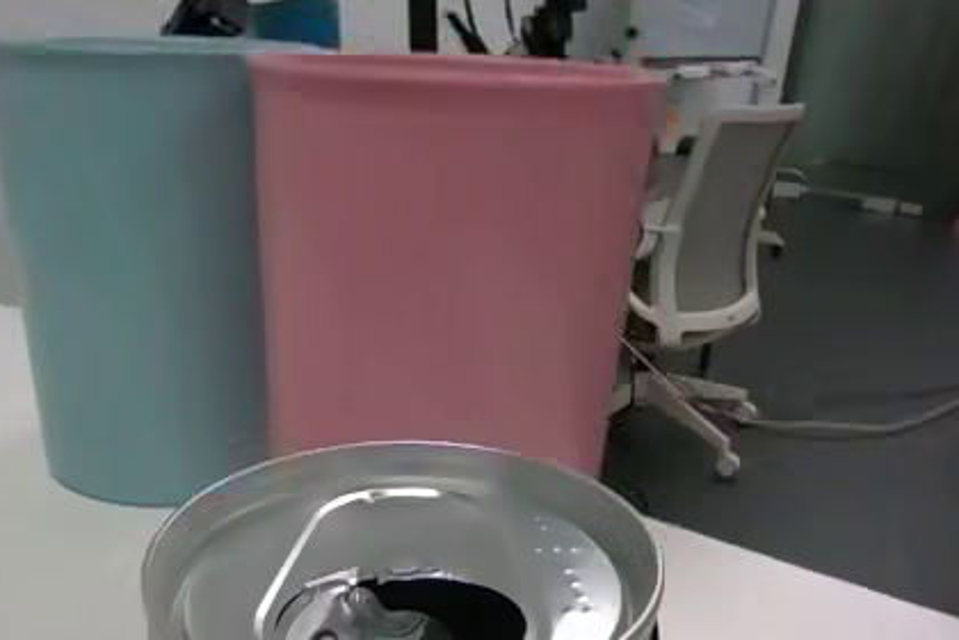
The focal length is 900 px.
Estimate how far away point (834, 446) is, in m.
2.613
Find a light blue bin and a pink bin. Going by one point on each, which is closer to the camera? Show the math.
Light blue bin: at (131, 204), depth ≈ 40.0 cm
Pink bin: at (480, 250), depth ≈ 30.6 cm
Comparison: 30.6 < 40.0
Answer: pink bin
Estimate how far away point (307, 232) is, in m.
0.321
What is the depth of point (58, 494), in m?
0.476
